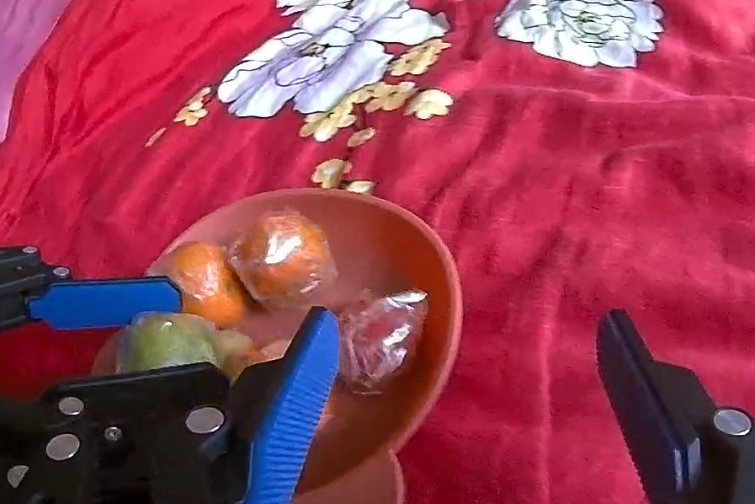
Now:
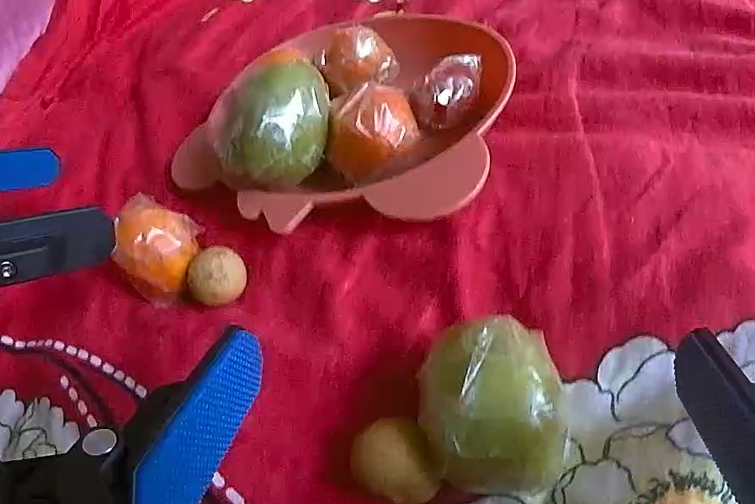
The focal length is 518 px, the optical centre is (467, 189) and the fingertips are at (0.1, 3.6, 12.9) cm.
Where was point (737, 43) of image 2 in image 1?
out of view
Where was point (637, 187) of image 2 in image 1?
out of view
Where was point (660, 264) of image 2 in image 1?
out of view
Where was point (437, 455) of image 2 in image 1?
out of view
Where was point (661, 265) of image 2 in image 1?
out of view
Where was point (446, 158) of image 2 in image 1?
[355, 481]
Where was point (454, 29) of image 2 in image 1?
[399, 227]
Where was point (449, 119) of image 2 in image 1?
[379, 384]
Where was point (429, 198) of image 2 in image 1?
out of view
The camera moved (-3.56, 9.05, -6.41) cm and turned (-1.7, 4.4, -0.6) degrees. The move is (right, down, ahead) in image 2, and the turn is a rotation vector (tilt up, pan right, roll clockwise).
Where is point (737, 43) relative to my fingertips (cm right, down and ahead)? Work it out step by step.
Same point in image 1: out of view, so can't triangulate
Depth by eye ≈ 23.2 cm
Right of the camera ≈ 13.9 cm
Down from the camera ≈ -7.5 cm
Offset = (right, down, depth) - fingertips = (13.9, -7.5, 23.2) - (0.1, 3.6, 12.9) = (13.8, -11.1, 10.3) cm
Between the fingers? no
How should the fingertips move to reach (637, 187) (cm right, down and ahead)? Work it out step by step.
Same point in image 1: out of view, so can't triangulate
Depth by eye ≈ 17.7 cm
Right of the camera ≈ 6.0 cm
Down from the camera ≈ -0.1 cm
Offset = (right, down, depth) - fingertips = (6.0, -0.1, 17.7) - (0.1, 3.6, 12.9) = (5.9, -3.7, 4.8) cm
Between the fingers? no
